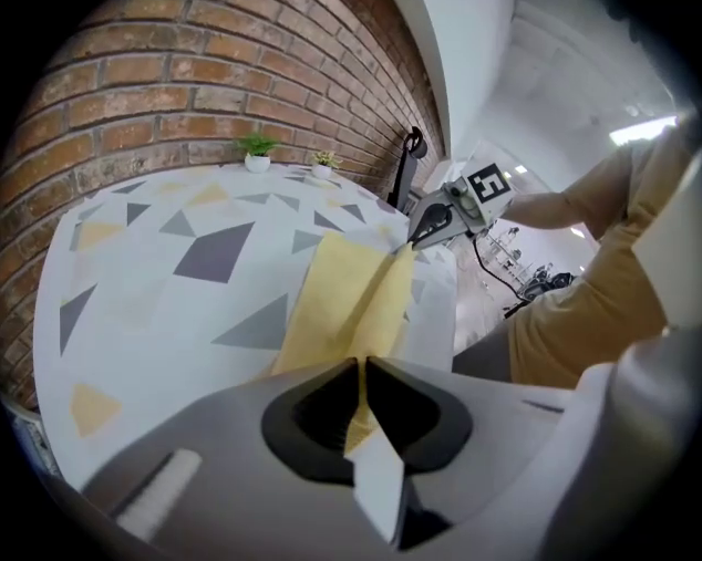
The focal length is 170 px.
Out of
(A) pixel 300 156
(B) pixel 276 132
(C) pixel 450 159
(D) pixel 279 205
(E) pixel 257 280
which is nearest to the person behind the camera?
(E) pixel 257 280

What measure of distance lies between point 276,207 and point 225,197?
3.63 inches

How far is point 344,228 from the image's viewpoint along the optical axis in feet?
1.00

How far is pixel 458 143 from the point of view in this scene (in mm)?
1576

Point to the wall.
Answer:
(164, 85)

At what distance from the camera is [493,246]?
325.7 centimetres

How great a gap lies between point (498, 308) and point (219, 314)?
352.9 cm

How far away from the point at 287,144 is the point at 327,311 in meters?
0.52

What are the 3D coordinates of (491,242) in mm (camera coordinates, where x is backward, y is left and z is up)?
(-3272, -3413, 912)

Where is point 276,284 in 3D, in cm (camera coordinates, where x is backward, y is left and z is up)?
(-16.6, 7.8, -0.5)

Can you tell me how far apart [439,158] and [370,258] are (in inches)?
103.57

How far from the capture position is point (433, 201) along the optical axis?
0.26 m

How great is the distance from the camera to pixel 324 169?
0.45 metres

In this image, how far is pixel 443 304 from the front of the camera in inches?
10.66

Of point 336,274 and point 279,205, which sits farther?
point 279,205

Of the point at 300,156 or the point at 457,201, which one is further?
the point at 300,156

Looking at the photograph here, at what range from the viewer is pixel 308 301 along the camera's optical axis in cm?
16.9

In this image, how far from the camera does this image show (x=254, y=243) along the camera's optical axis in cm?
18.9
